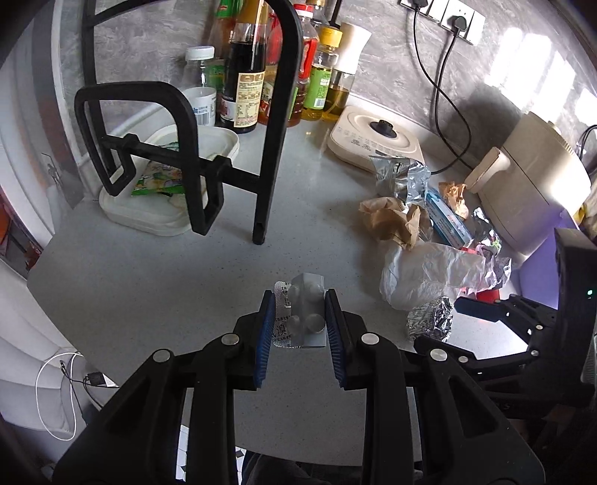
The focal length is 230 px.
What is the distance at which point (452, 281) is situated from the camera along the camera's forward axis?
7.27 inches

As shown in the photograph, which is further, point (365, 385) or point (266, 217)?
point (266, 217)

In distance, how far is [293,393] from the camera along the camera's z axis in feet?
0.464

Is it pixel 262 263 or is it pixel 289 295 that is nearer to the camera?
pixel 289 295

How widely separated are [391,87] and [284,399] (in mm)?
553

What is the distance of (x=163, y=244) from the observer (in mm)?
189

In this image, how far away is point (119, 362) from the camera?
11.9 cm

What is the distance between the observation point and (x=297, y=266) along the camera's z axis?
0.206 metres

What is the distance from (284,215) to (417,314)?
16.4 cm

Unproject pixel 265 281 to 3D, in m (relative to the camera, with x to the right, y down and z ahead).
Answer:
(-0.027, 0.036, 0.191)

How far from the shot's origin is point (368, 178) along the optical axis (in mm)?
316

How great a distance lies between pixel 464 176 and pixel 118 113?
0.681 meters

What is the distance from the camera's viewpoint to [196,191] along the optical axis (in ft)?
0.421

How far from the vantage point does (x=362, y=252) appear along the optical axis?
232mm

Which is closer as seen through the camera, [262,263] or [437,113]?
[262,263]

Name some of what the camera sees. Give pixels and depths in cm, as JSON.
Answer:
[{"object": "green printed wrapper", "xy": [161, 179], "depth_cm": 19.5}, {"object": "pale grey speckled desk", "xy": [149, 291], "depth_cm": 16.1}, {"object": "shallow white plastic tray", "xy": [149, 216], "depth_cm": 17.9}]

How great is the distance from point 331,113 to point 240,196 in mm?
293

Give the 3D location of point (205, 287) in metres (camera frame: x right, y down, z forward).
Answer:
(-0.076, 0.040, 0.176)
